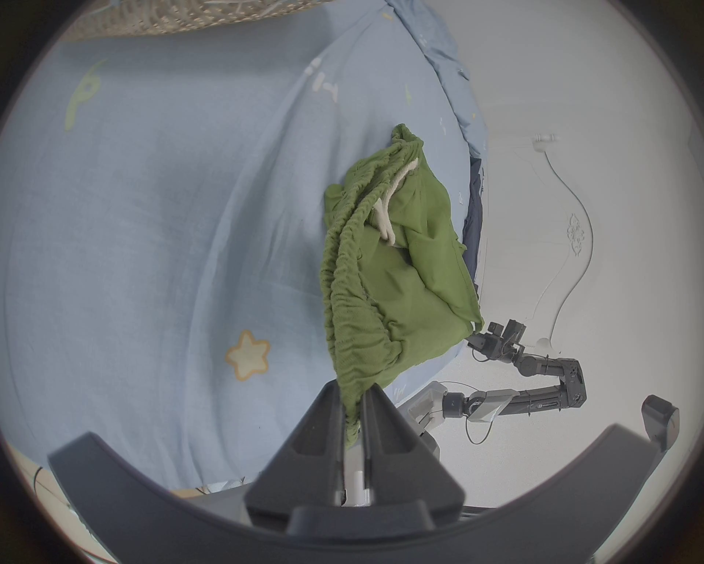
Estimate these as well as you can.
(1) If I'm looking through this camera, how far away is the surface at [188, 306] (mm)? Answer in JSON.
Solution: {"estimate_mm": 88}
(2) which one is more distant the surface at [208, 129] or the surface at [447, 133]
Answer in JSON.
Solution: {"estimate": "surface at [447, 133]"}
(3) For this photo, is the surface at [292, 147] or the surface at [458, 205] closer to the camera? Answer in JSON.
Solution: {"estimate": "surface at [292, 147]"}
(4) Estimate depth: the surface at [269, 213]. [mm] Answer in JSON.
Solution: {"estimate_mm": 121}
(5) Depth of the surface at [399, 125] from the viewer (mm)? Answer in JSON.
Solution: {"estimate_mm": 217}
(6) what's the real distance the surface at [208, 129] to the surface at [269, 213]
[mm] Answer in JSON.
Solution: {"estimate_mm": 69}
